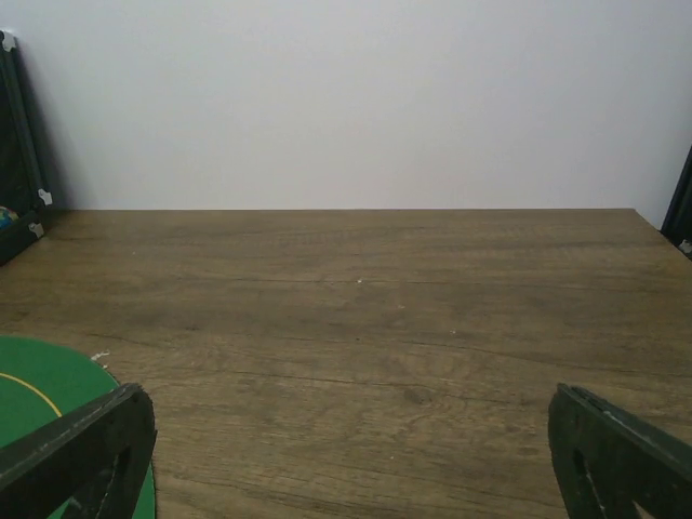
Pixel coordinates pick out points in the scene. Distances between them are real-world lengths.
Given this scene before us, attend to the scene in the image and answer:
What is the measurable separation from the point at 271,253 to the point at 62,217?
1.131 feet

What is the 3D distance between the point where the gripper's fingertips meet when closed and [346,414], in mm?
176

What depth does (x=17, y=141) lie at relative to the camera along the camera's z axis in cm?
50.4

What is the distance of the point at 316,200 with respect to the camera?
544 mm

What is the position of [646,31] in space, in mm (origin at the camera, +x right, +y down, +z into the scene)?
(292, -220, 404)

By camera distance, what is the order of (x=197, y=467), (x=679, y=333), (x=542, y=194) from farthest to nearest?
(x=542, y=194)
(x=679, y=333)
(x=197, y=467)

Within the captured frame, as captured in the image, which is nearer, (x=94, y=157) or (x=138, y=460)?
(x=138, y=460)

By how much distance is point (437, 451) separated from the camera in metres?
0.23

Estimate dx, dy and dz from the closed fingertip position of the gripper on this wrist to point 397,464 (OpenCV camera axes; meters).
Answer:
(0.028, 0.077, 0.133)

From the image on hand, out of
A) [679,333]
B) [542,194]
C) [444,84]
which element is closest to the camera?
[679,333]

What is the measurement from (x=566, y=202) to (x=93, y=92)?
591mm

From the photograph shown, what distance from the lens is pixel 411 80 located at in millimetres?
457

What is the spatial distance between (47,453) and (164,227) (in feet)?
1.65

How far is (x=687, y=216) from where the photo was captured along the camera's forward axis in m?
0.46

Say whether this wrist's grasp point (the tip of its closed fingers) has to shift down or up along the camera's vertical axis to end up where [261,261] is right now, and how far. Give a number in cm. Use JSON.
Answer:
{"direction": "up", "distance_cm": 3.3}

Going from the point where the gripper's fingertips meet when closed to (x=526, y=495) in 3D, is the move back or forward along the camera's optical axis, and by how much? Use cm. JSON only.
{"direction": "forward", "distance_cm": 11.4}

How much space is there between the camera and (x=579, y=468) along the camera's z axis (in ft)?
0.27

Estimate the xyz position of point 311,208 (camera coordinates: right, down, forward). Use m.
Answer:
(-0.041, -0.067, 0.550)

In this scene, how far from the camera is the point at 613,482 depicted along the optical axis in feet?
0.24

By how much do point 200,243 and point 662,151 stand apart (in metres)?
0.52

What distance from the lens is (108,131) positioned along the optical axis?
540mm

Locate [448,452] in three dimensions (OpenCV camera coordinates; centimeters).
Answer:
(5.8, 10.7, 23.3)

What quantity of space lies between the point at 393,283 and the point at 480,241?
123 millimetres

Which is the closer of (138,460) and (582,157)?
(138,460)

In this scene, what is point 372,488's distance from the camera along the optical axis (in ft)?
0.71

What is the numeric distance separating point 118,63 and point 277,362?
1.388 feet

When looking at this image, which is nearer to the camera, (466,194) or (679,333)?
(679,333)
